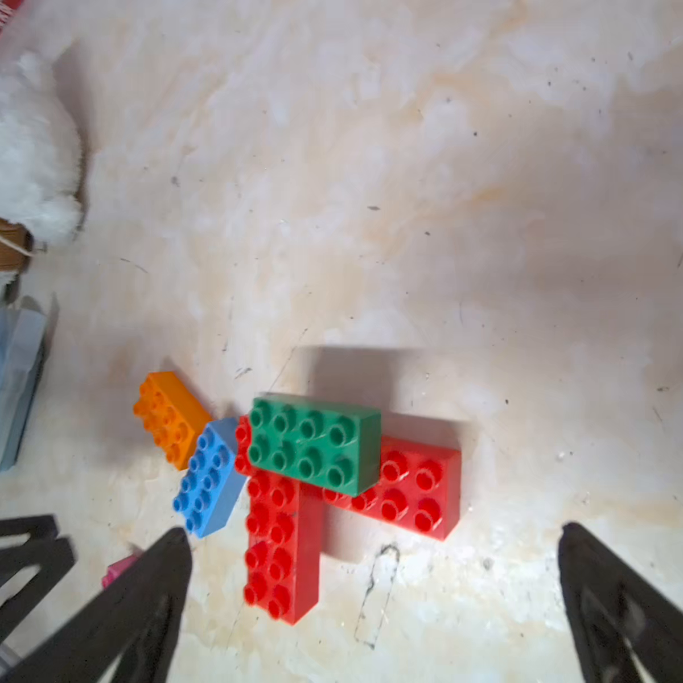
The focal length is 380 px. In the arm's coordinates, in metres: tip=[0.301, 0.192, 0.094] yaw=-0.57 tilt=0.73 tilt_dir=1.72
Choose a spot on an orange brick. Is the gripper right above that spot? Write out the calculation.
Orange brick: at (175, 418)
Spot straight below the gripper: (467, 471)
Offset right in the picture ~ -0.193 m
Offset up in the picture ~ 0.008 m
Picture right, in the arm's axes = (cos(yaw), sin(yaw)) = (cos(-0.57), sin(-0.57)) = (0.842, -0.540)
Picture up, in the arm's axes = (-sin(yaw), cos(yaw)) = (0.540, 0.842)
Move = offset right * picture right + offset up * picture up = -0.193 * (0.842, -0.540) + 0.008 * (0.540, 0.842) = (-0.158, 0.111) m
Goal = tip + move = (0.301, 0.192) + (-0.158, 0.111) = (0.143, 0.303) m
Distance to move = sqrt((-0.158)**2 + 0.111**2) = 0.193 m
Lined up (within 0.02 m)? 0.193 >= 0.02, so no
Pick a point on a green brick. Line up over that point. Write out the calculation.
Green brick: at (315, 439)
Spot straight below the gripper: (467, 471)
Offset right in the picture ~ -0.060 m
Offset up in the picture ~ 0.012 m
Picture right, in the arm's axes = (cos(yaw), sin(yaw)) = (cos(-0.57), sin(-0.57)) = (0.842, -0.540)
Picture up, in the arm's axes = (-sin(yaw), cos(yaw)) = (0.540, 0.842)
Move = offset right * picture right + offset up * picture up = -0.060 * (0.842, -0.540) + 0.012 * (0.540, 0.842) = (-0.044, 0.043) m
Goal = tip + move = (0.301, 0.192) + (-0.044, 0.043) = (0.257, 0.235) m
Distance to move = sqrt((-0.044)**2 + 0.043**2) = 0.062 m
Lined up already (within 0.02 m)? 0.062 >= 0.02, so no
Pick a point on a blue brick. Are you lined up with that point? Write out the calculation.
Blue brick: at (212, 482)
Spot straight below the gripper: (467, 471)
Offset right in the picture ~ -0.149 m
Offset up in the picture ~ -0.023 m
Picture right, in the arm's axes = (cos(yaw), sin(yaw)) = (cos(-0.57), sin(-0.57)) = (0.842, -0.540)
Picture up, in the arm's axes = (-sin(yaw), cos(yaw)) = (0.540, 0.842)
Move = offset right * picture right + offset up * picture up = -0.149 * (0.842, -0.540) + (-0.023) * (0.540, 0.842) = (-0.138, 0.061) m
Goal = tip + move = (0.301, 0.192) + (-0.138, 0.061) = (0.163, 0.253) m
Distance to move = sqrt((-0.138)**2 + 0.061**2) = 0.151 m
Lined up (within 0.02 m)? 0.151 >= 0.02, so no
